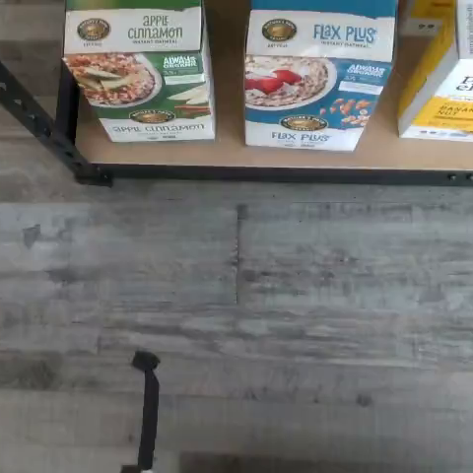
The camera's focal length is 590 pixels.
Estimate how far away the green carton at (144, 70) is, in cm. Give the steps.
True span: about 12.8 cm
Edges: (70, 70), (210, 70)
Span in pixels = 210 - 70 = 140 px
Distance = focal length * true span / span in pixels = 590 * 12.8 / 140 = 53.9 cm
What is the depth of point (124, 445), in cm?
74.8
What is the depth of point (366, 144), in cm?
69.3
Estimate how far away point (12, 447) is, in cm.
76.4
